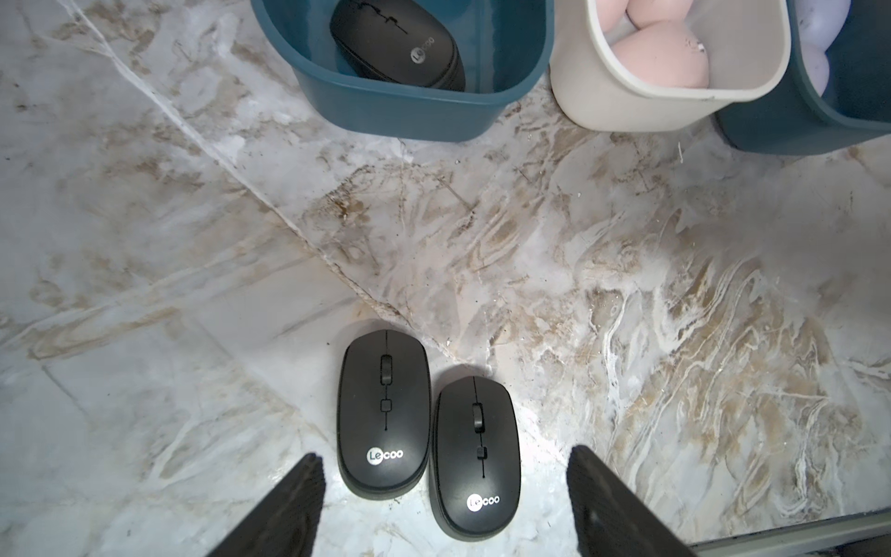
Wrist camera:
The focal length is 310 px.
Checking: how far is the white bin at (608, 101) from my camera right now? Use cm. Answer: approximately 21.1 centimeters
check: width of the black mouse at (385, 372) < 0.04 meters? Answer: no
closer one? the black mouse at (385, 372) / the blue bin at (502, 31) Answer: the black mouse
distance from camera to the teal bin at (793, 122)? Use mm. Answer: approximately 233 millimeters
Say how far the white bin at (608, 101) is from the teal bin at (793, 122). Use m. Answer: approximately 0.152 meters
